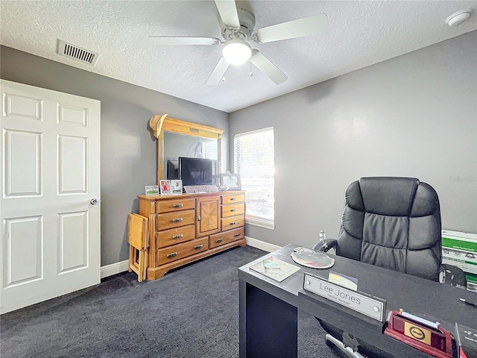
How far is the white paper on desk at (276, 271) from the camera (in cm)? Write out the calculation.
Edges: (249, 266), (300, 269)
True size ≈ 26.5 cm
Apparent size = √((300 − 249)² + (269 − 266)²) = 51 px
Focal length ≈ 200 px
Distance from the camera = focal length × true size / apparent size = 200 × 26.5 / 51 = 103.9 cm
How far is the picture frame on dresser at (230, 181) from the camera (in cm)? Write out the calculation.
Edges: (220, 181), (240, 181)
True size ≈ 37.3 cm
Apparent size = 240 − 220 = 20 px
Distance from the camera = focal length × true size / apparent size = 200 × 37.3 / 20 = 373.0 cm
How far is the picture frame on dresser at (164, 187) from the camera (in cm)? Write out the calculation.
Edges: (165, 179), (165, 195)
True size ≈ 21.3 cm
Apparent size = 195 − 179 = 16 px
Distance from the camera = focal length × true size / apparent size = 200 × 21.3 / 16 = 266.2 cm
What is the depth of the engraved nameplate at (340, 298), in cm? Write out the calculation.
Edges: (303, 279), (384, 312)
True size ≈ 32.9 cm
Apparent size = √((384 − 303)² + (312 − 279)²) = 87 px
Distance from the camera = focal length × true size / apparent size = 200 × 32.9 / 87 = 75.6 cm
